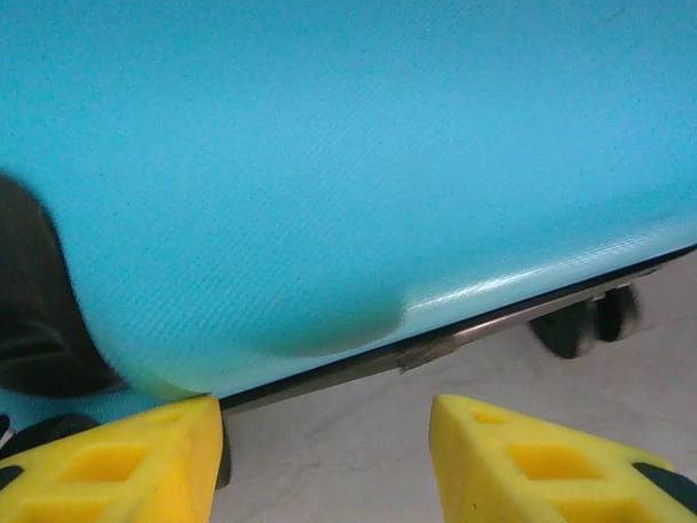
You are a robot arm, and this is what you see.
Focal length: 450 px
The shell located at (330, 144) — how far ahead of the fingertips along the approach axis? Reply in plain English.
The gripper's remaining advance to be level with the shell located at (330, 144) is 0.017 meters.
Is the gripper's aim off the shell located at (330, 144) by no more than 0.03 meters?
nope
